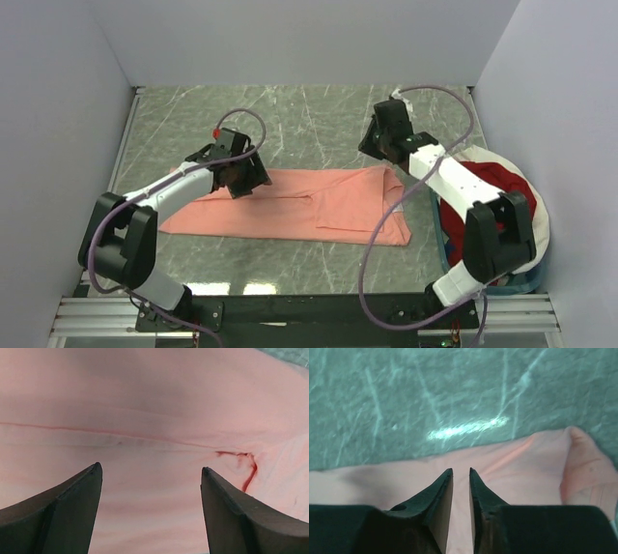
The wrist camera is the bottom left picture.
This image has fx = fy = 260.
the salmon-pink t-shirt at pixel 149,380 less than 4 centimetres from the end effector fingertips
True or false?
false
